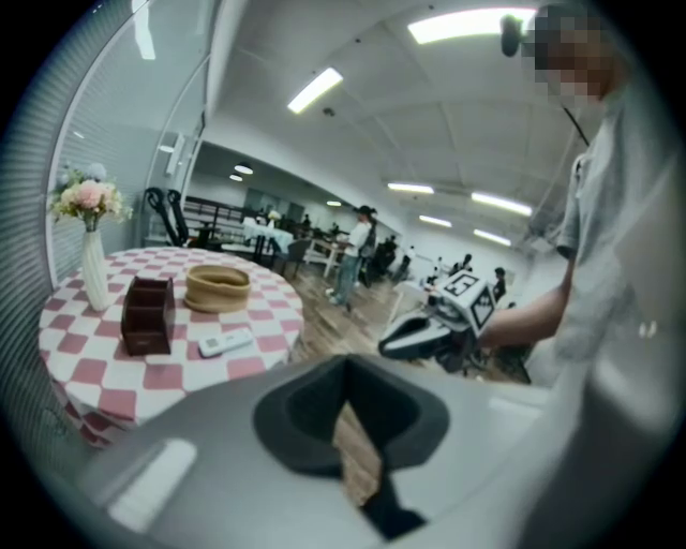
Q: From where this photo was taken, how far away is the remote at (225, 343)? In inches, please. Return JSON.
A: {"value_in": 12.4}
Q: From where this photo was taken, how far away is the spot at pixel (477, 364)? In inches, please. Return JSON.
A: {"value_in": 69.6}
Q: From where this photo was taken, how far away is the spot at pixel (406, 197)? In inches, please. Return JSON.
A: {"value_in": 201.4}
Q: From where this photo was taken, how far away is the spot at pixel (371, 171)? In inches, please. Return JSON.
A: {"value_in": 174.0}
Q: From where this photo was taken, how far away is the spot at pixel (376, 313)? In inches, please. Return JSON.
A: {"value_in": 111.1}
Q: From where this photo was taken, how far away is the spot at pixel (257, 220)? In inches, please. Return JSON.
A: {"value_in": 119.5}
